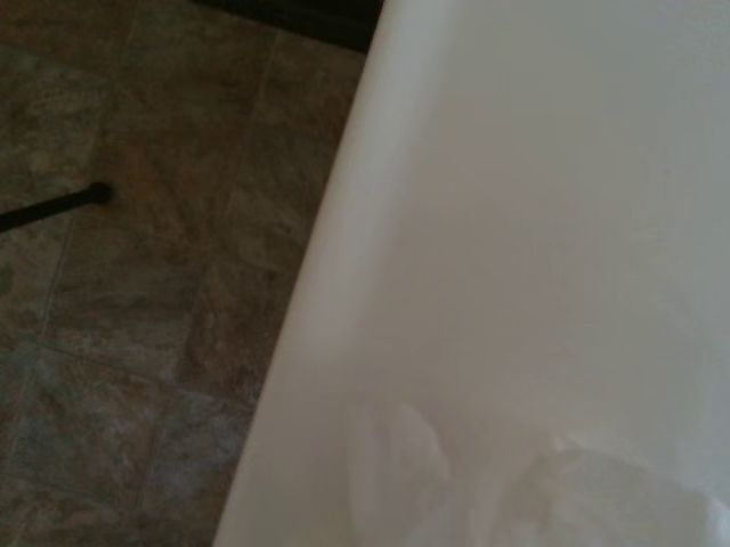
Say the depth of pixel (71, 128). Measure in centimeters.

It's about 91.8 centimetres away.

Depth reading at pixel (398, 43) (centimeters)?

The depth is 15.9 centimetres.

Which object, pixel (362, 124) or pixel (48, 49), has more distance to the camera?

Pixel (48, 49), I'd say.

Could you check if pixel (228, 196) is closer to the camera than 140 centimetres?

Yes.

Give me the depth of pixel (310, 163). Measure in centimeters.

I'd say 91.9 centimetres.

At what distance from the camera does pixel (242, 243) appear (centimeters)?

Roughly 92.6 centimetres.

